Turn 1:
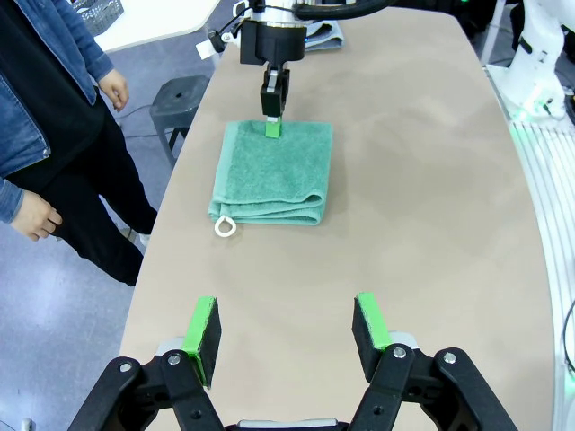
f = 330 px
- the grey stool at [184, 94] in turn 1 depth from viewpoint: 1369 mm
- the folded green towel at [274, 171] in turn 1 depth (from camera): 477 mm
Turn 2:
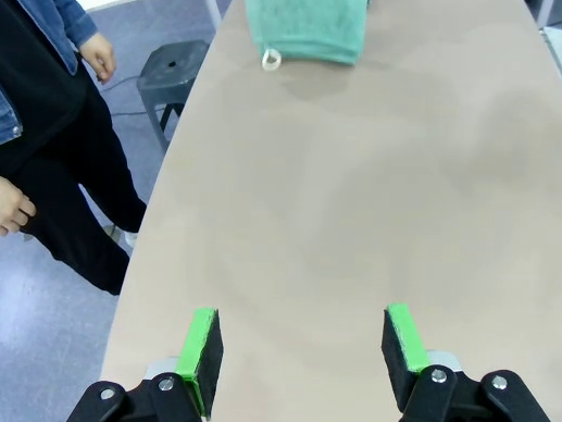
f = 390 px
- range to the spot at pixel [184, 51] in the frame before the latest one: 2349 mm
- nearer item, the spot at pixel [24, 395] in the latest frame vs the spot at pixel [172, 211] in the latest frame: the spot at pixel [172, 211] in the latest frame
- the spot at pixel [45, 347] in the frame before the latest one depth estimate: 1291 mm
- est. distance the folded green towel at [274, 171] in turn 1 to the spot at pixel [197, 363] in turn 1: 398 mm
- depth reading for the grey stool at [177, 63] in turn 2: 1404 mm
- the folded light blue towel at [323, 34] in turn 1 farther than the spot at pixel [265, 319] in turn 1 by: 236 mm
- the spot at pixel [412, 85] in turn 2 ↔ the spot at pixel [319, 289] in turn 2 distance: 328 mm
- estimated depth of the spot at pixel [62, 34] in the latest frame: 633 mm
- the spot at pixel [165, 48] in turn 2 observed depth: 1475 mm
